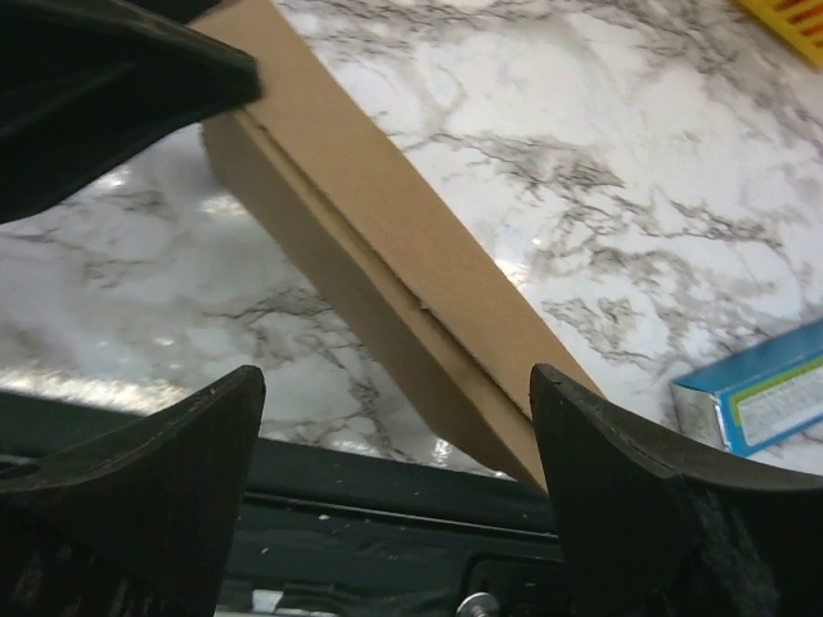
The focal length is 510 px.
(1) What's the spacing between the jaw tips and the box located at (755,397)? Answer in cm.
Solution: 28.3 cm
